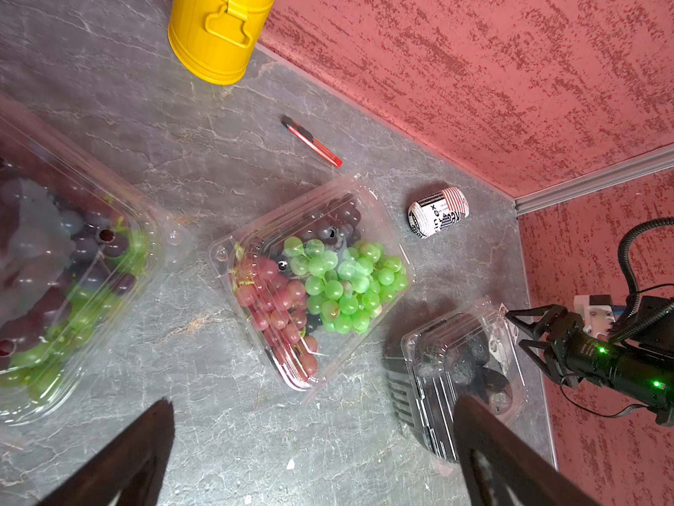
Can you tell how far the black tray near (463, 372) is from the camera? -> Around 37.5 cm.
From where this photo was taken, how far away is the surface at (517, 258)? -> Roughly 70.9 cm from the viewpoint.
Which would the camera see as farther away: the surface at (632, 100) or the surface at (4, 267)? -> The surface at (632, 100), by depth.
